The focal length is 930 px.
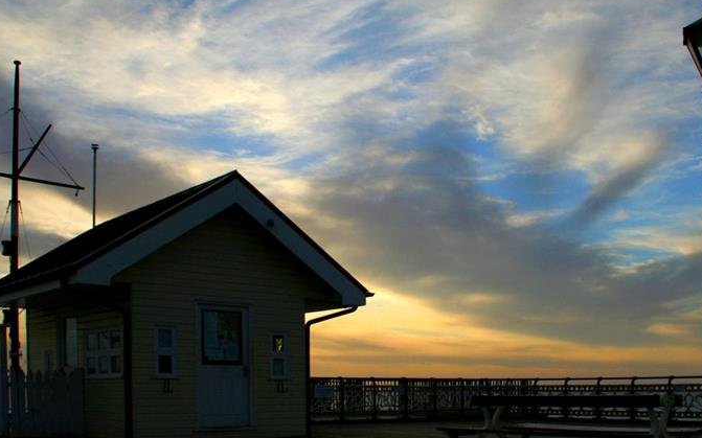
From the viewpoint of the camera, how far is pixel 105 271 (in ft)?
53.0

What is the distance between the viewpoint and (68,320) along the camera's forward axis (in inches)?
791

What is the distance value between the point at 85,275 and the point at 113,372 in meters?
2.37

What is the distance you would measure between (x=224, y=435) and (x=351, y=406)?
1010cm

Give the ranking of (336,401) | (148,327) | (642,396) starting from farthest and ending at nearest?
(336,401) → (148,327) → (642,396)

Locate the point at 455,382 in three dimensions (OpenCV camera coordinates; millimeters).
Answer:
(3387, 5279, 29920)

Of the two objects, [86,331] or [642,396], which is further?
[86,331]

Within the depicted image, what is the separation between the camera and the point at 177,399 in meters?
17.3

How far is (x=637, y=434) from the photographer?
9.64 metres

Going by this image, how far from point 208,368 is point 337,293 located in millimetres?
3225

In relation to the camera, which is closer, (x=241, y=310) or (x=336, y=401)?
(x=241, y=310)

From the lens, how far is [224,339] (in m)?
18.3

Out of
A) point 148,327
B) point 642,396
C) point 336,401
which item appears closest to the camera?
point 642,396

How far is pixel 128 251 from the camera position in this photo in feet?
53.8

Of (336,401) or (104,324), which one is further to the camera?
(336,401)

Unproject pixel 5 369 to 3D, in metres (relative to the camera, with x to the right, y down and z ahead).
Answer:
(-6.94, 3.03, 19.01)

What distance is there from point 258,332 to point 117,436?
329 cm

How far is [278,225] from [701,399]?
468 inches

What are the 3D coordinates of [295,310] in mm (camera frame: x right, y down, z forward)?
(-1145, 1907, 19284)

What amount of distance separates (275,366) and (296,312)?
1.20m

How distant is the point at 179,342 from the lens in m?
17.4

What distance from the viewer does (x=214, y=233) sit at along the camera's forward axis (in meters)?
18.3

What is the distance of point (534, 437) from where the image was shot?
18157mm
